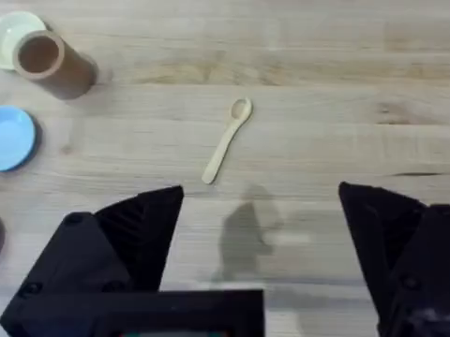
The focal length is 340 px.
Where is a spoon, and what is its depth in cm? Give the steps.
Pixel: (227, 141)
Edges: (205, 183), (247, 98)
Size in pixels = sqrt((247 - 205)^2 + (183 - 98)^2) = 95 px
Actual size: about 11.1 cm
Depth = focal length * actual size / size in pixels = 340 * 11.1 / 95 = 39.7 cm
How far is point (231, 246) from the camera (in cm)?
37.4
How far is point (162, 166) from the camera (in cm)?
39.5
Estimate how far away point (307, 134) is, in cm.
39.6
